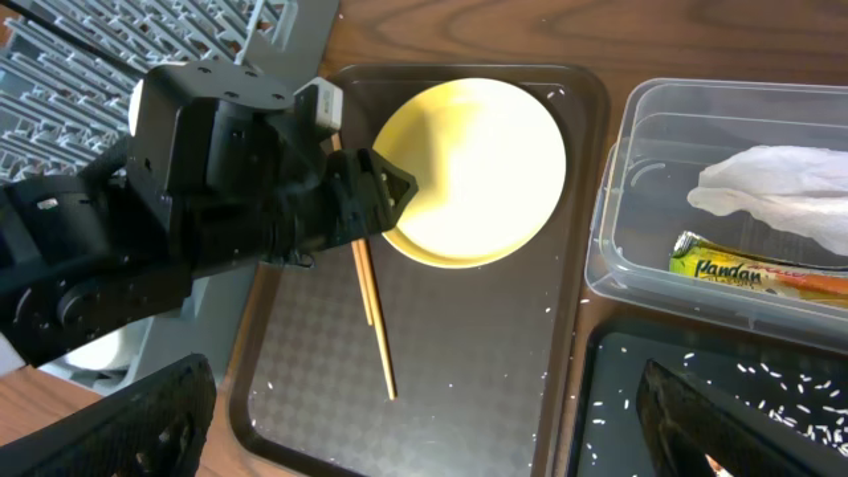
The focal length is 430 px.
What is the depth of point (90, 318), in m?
0.194
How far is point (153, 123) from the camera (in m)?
0.204
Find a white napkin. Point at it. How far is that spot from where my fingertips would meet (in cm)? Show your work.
Where the fingertips would meet: at (419, 394), depth ≈ 9.5 cm
White napkin: at (782, 183), depth ≈ 29.7 cm
Ahead = object depth − fingertip depth = 29.7 − 9.5 = 20.2 cm
Right of the fingertips ≈ 25.3 cm
Down from the fingertips ≈ -7.2 cm
Straight-line distance = √(ahead² + right² + down²) = √(20.2² + 25.3² + (-7.2)²) = 33.2 cm
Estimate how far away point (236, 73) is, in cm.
24.0
